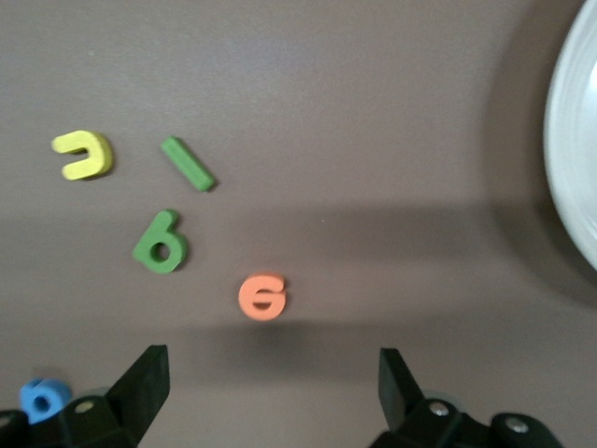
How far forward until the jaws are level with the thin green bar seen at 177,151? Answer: That'd be 3.1 centimeters.
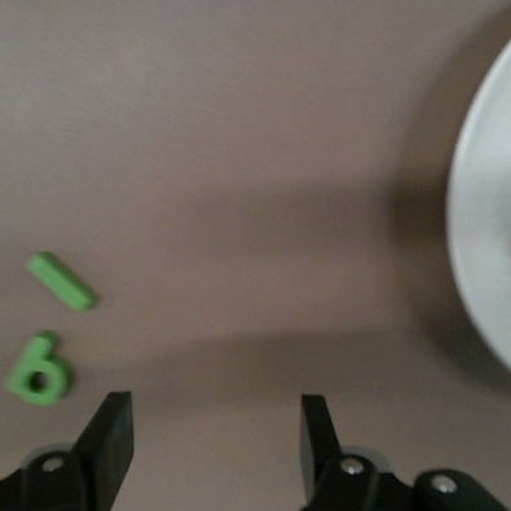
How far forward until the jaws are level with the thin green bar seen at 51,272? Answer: That'd be 6.4 centimeters.
